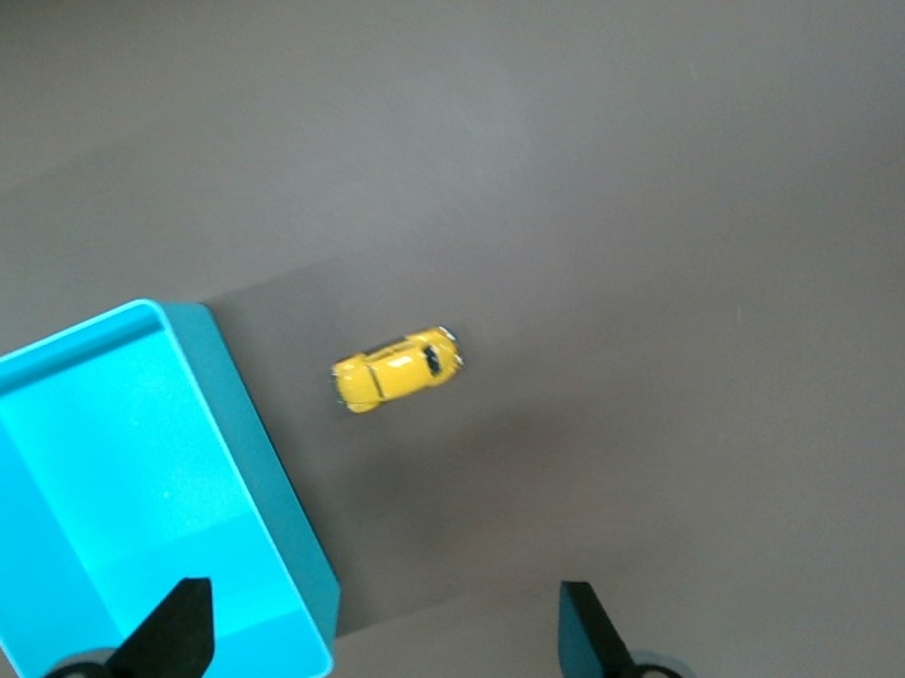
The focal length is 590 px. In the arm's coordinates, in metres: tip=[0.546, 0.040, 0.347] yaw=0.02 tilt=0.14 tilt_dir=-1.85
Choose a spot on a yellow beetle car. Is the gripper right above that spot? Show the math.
Yellow beetle car: at (422, 359)
Where the gripper would land: (427, 367)
Gap right in the image: about -0.004 m
Gap up in the image: about 0.006 m
Image right, in the arm's axes = (cos(yaw), sin(yaw)) = (cos(0.02), sin(0.02)) = (1.000, 0.020)
Image up, in the arm's axes = (-sin(yaw), cos(yaw)) = (-0.020, 1.000)
Move = gap right * image right + gap up * image up = -0.004 * (1.000, 0.020) + 0.006 * (-0.020, 1.000) = (-0.004, 0.006) m
New position = tip + move = (0.546, 0.040) + (-0.004, 0.006) = (0.542, 0.046) m
Distance to move = sqrt((-0.004)^2 + 0.006^2) = 0.007 m
Lined up (within 0.02 m)? 0.007 < 0.02, so yes
